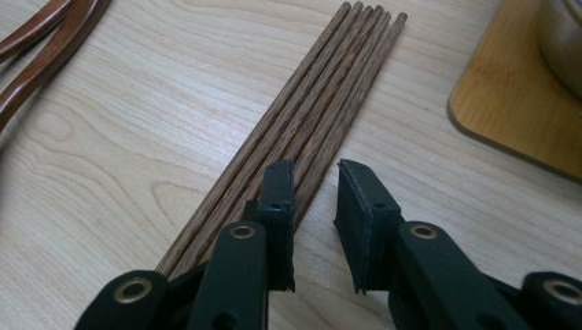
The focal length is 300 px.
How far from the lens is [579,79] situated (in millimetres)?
109

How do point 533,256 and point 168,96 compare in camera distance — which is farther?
point 168,96

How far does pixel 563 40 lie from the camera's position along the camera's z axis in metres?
0.108

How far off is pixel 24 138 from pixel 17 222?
0.138 ft

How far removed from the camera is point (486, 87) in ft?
0.413

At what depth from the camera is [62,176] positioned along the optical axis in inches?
5.27

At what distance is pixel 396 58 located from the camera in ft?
0.459

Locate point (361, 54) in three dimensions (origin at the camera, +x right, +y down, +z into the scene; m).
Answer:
(0.033, -0.050, 0.136)

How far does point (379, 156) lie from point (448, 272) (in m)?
0.072

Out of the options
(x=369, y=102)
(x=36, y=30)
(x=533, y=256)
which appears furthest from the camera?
(x=36, y=30)

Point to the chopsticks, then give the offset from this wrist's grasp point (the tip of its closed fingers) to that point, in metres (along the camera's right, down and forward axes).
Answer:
(295,131), offset (-0.006, -0.021, 0.013)

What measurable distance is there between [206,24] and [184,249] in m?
0.117

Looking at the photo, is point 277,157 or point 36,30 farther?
point 36,30

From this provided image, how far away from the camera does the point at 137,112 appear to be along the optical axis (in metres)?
0.143

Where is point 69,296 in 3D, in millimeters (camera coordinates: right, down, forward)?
(-85, 51, 114)

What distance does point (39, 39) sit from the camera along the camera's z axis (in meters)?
0.165

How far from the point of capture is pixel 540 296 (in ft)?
0.172

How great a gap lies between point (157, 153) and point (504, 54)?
16.0cm
